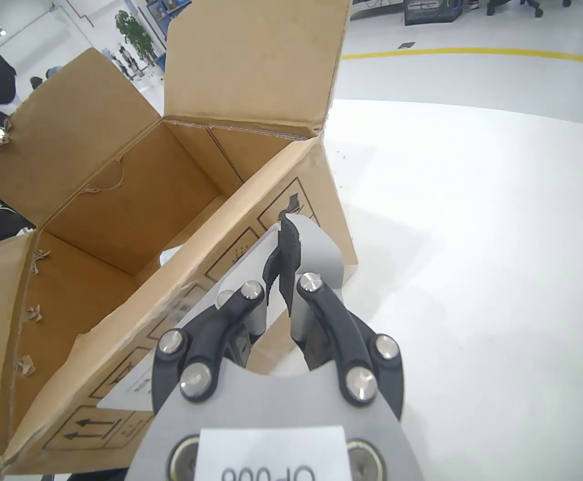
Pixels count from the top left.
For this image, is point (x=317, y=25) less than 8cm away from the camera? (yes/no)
no

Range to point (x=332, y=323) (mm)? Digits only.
71

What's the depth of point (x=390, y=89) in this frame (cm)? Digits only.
148.1

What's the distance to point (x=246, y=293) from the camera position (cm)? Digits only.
8.3

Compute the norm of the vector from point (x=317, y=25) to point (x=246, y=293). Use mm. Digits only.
146

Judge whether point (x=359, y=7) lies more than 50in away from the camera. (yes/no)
yes

